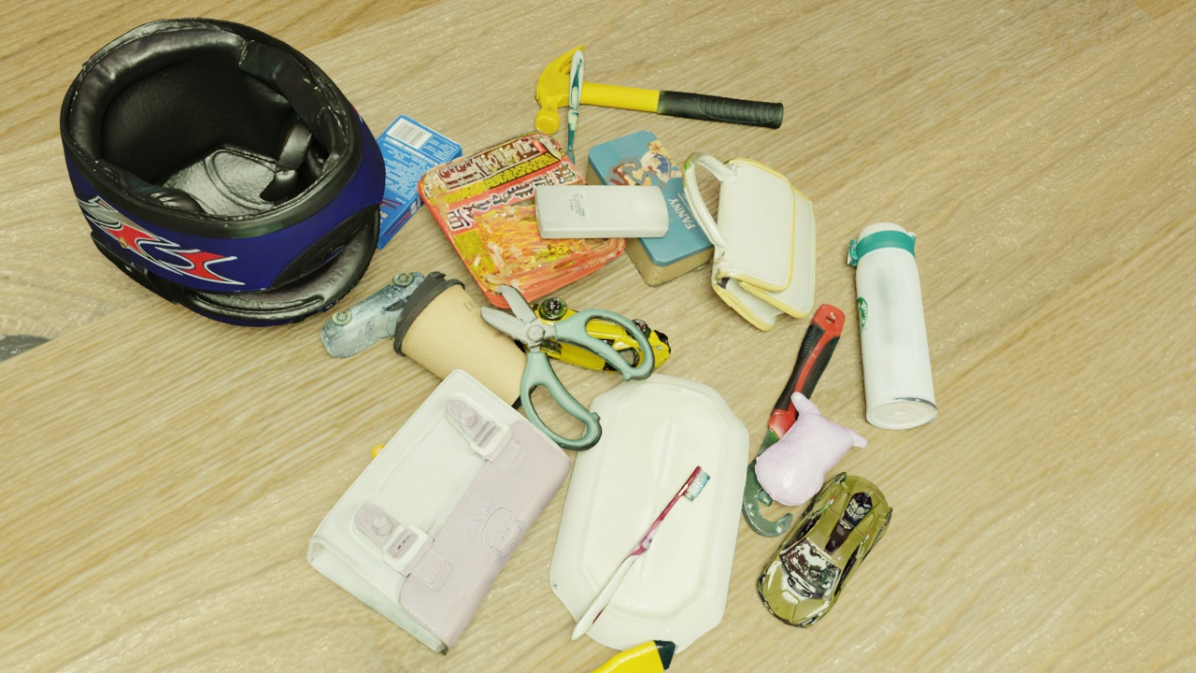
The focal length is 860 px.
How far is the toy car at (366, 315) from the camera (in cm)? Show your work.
Edges: (322, 343), (424, 277)
True span parallel to the image plane: about 12.0 cm
Apparent span = sqrt((424 - 322)^2 + (343 - 277)^2) = 121 px
Distance = focal length * true span / apparent span = 860 * 12.0 / 121 = 85.3 cm
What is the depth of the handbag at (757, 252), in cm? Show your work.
Edges: (709, 154), (761, 330)
True span parallel to the image plane: about 18.9 cm
Apparent span = sqrt((761 - 709)^2 + (330 - 154)^2) = 184 px
Distance = focal length * true span / apparent span = 860 * 18.9 / 184 = 88.3 cm
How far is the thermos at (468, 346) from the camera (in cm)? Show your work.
Edges: (401, 307), (521, 381)
True span parallel to the image plane: about 13.5 cm
Apparent span = sqrt((521 - 401)^2 + (381 - 307)^2) = 141 px
Distance = focal length * true span / apparent span = 860 * 13.5 / 141 = 82.3 cm
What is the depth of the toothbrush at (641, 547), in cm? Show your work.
Edges: (704, 470), (572, 639)
True span parallel to the image plane: about 18.4 cm
Apparent span = sqrt((704 - 572)^2 + (639 - 470)^2) = 214 px
Distance = focal length * true span / apparent span = 860 * 18.4 / 214 = 73.9 cm
